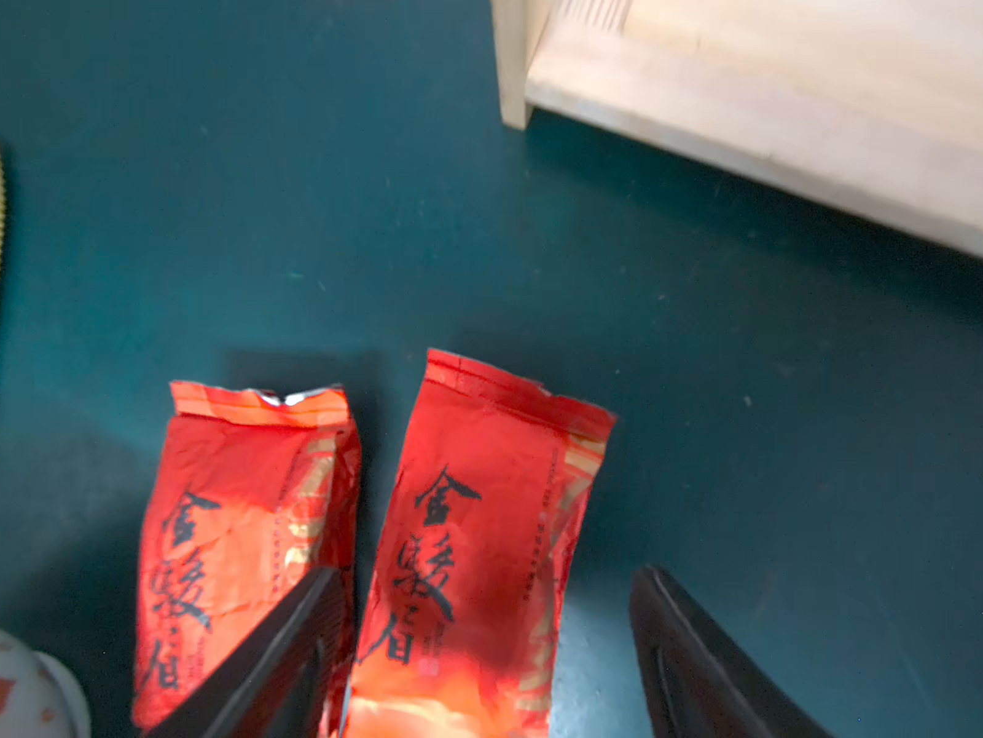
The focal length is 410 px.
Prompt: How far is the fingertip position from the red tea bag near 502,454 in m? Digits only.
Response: 0.032

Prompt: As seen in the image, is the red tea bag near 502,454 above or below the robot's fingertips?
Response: above

